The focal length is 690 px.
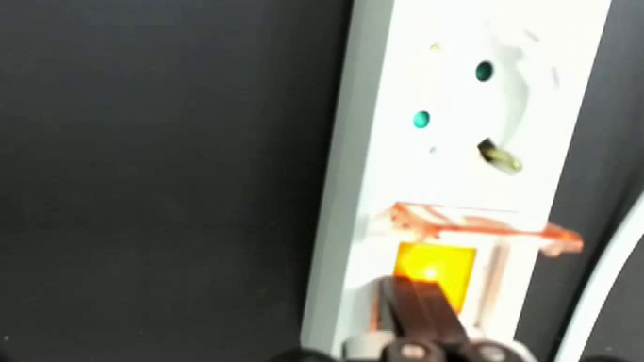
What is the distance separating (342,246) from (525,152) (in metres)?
0.05

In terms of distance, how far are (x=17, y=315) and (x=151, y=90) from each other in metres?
0.08

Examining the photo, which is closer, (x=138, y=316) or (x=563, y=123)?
(x=563, y=123)

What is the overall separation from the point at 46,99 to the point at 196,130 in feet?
0.13

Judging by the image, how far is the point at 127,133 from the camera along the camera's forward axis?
7.33 inches

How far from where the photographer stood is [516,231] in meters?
0.17

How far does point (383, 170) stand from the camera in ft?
0.55

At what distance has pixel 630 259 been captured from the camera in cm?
22.9

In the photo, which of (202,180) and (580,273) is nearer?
(202,180)

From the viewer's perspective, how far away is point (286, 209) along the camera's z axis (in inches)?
7.92

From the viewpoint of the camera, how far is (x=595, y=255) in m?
0.23

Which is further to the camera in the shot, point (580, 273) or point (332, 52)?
point (580, 273)

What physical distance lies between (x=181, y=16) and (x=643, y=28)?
0.13m

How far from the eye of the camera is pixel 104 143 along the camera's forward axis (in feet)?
0.61

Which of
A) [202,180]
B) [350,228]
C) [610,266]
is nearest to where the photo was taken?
[350,228]

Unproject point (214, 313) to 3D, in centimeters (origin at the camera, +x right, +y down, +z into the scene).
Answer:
(-3.3, 4.0, 20.6)

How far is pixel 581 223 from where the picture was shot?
221 mm

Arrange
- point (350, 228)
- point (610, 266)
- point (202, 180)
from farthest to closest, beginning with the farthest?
point (610, 266) → point (202, 180) → point (350, 228)

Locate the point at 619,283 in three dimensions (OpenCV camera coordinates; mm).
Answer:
(98, 34, 231)

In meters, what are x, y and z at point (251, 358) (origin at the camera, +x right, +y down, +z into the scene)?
(-0.022, 0.056, 0.213)

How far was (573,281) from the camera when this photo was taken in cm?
22.7

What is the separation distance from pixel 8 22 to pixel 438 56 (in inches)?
4.16

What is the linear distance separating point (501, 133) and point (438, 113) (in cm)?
1.7
